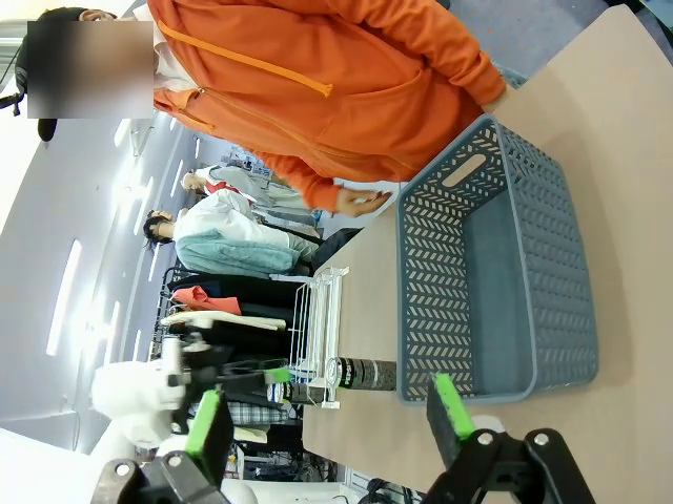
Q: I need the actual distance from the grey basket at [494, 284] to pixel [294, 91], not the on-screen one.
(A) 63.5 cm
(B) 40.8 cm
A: B
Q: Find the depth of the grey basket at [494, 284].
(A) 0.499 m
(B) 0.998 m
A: A
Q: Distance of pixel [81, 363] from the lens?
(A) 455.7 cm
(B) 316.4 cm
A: B
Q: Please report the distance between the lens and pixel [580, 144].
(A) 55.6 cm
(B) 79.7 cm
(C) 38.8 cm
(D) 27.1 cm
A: C
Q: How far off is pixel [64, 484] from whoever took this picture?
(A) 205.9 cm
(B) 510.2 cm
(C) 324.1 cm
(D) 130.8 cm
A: D
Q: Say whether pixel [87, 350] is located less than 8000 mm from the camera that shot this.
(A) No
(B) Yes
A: B
